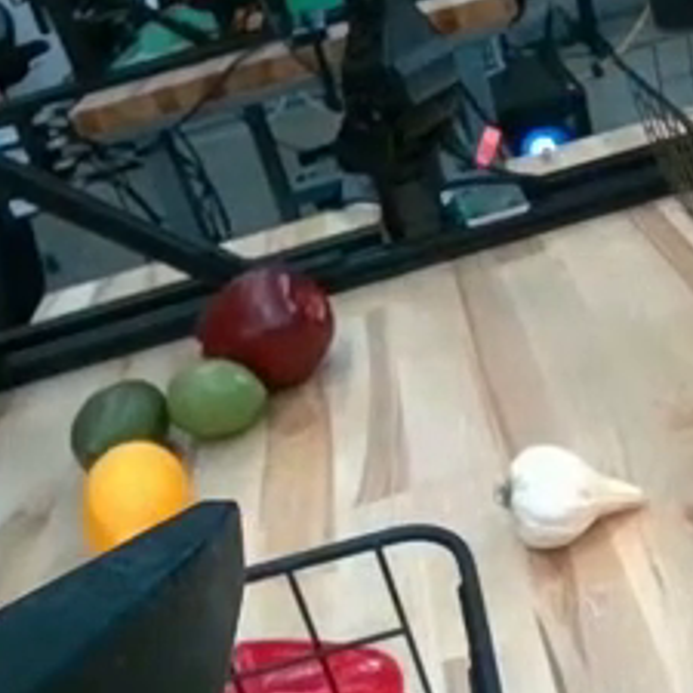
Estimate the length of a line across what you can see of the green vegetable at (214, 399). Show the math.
Physical size ≈ 5.6 cm
Endpoints: (171, 408), (265, 389)
Size in the image = √((265 − 171)² + (408 − 389)²) = 96 px
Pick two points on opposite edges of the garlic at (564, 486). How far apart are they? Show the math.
Physical size ≈ 4.2 cm
Endpoints: (542, 446), (587, 527)
Size in the image = √((587 − 542)² + (527 − 446)²) = 93 px
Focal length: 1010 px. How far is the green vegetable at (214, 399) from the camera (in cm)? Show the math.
Depth = focal length × physical size / size in the image = 1010 × 5.6 / 96 = 58.9 cm
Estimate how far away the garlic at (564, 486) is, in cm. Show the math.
Depth = focal length × physical size / size in the image = 1010 × 4.2 / 93 = 45.6 cm
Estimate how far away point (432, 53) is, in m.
0.710
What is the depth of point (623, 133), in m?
0.897
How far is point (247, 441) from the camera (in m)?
0.615
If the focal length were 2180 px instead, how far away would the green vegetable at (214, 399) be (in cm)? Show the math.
Depth = focal length × physical size / size in the image = 2180 × 5.6 / 96 = 127.2 cm
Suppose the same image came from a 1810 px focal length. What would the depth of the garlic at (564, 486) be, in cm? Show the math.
Depth = focal length × physical size / size in the image = 1810 × 4.2 / 93 = 81.7 cm
